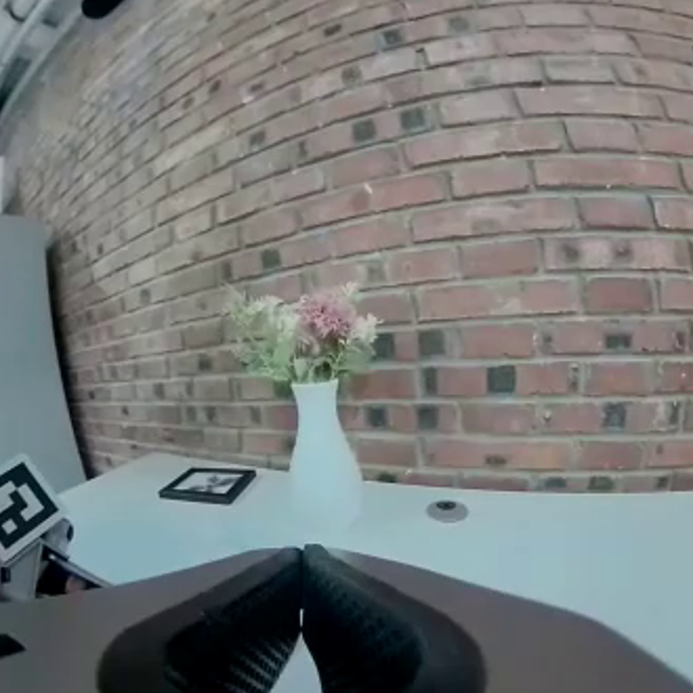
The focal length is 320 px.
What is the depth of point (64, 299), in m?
0.940
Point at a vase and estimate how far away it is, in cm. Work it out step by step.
Pixel: (326, 477)
Opposite edges: (292, 460), (355, 460)
Size in pixels = 355 - 292 = 63 px
Real size ≈ 8.2 cm
Depth = focal length × real size / size in pixels = 320 × 8.2 / 63 = 41.7 cm
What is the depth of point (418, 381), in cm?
49.2
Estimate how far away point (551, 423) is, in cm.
41.2
